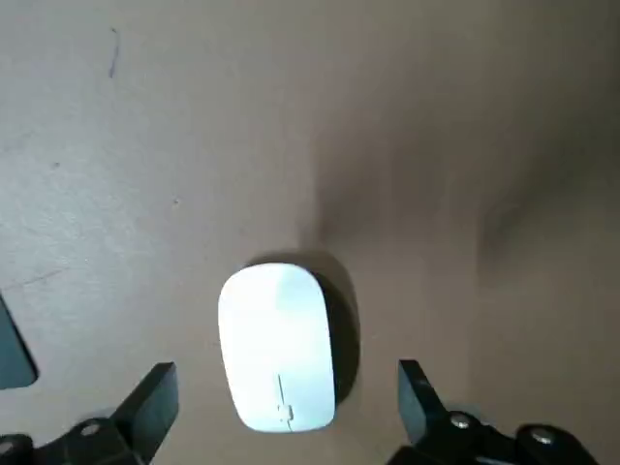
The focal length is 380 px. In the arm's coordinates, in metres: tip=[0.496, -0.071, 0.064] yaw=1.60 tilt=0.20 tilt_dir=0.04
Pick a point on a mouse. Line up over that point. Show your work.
Mouse: pixel (272, 307)
Where the gripper would land: (295, 310)
Gap right in the image: about -0.012 m
Gap up in the image: about 0.001 m
Image right, in the arm's axes = (cos(yaw), sin(yaw)) = (cos(1.60), sin(1.60)) = (-0.029, 1.000)
Image up, in the arm's axes = (-sin(yaw), cos(yaw)) = (-1.000, -0.029)
Move = gap right * image right + gap up * image up = -0.012 * (-0.029, 1.000) + 0.001 * (-1.000, -0.029) = (-0.001, -0.012) m
Target = tip + move = (0.496, -0.071) + (-0.001, -0.012) = (0.495, -0.083) m
Distance to move = sqrt((-0.001)^2 + (-0.012)^2) = 0.012 m
Lined up before moving (within 0.02 m)? 0.012 < 0.02, so yes
